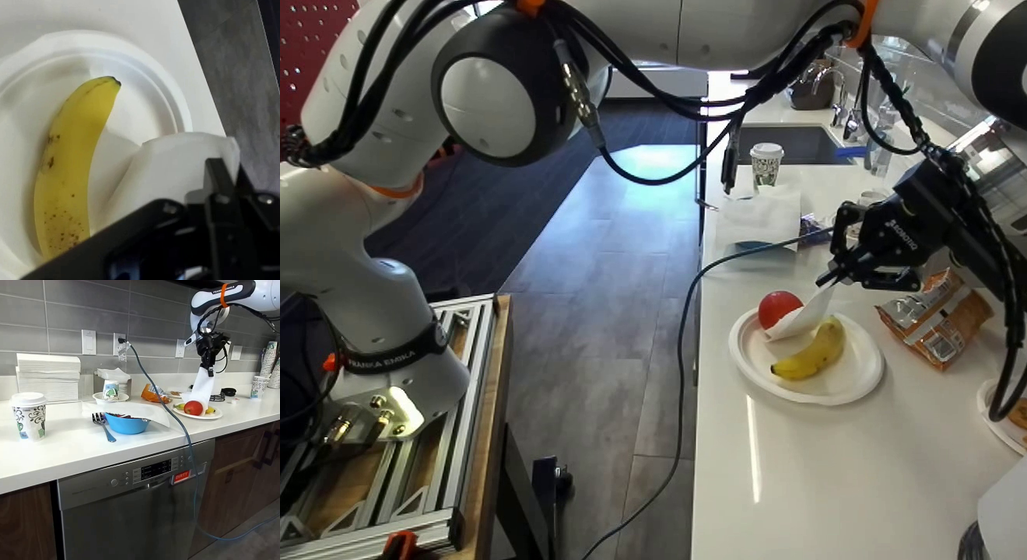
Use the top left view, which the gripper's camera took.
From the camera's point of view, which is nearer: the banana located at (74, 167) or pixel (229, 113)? banana located at (74, 167)
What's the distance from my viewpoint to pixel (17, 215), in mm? 290
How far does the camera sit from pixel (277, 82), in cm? 185.5
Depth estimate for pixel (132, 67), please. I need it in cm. 31.1
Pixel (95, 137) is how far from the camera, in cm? 28.2
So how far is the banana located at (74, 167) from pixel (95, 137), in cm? 2.7
